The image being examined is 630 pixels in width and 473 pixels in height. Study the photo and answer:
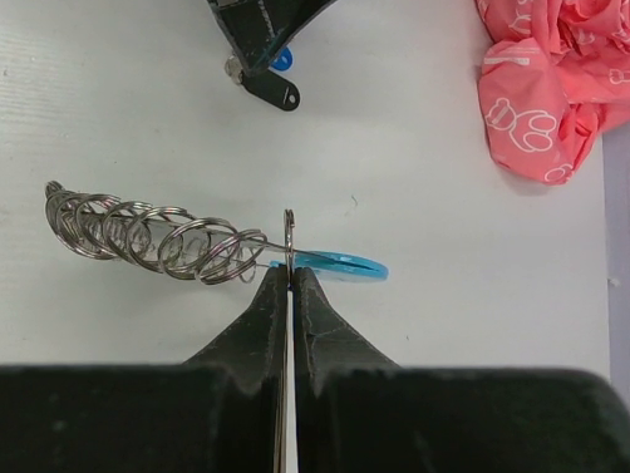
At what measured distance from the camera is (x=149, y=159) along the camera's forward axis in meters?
0.294

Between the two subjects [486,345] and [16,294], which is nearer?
[16,294]

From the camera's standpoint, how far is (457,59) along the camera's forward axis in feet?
1.487

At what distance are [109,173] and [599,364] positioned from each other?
57.6cm

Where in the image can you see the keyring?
(148, 232)

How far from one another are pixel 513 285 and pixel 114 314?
380mm

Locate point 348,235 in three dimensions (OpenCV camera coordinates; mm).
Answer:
(25, -1, 379)

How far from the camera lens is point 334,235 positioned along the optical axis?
14.61 inches

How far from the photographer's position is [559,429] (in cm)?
3.2

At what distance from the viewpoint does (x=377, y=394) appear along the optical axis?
0.109 feet

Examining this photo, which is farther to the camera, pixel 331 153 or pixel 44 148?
pixel 331 153

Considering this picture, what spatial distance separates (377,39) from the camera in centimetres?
39.8

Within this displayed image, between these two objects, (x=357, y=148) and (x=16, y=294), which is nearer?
(x=16, y=294)

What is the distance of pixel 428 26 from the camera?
432 millimetres

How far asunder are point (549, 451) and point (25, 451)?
3.3 cm

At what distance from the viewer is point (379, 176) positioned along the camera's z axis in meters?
0.398

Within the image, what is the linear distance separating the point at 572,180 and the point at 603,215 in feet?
0.250

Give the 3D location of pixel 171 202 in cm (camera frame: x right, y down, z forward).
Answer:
(-8.9, -2.1, 30.1)
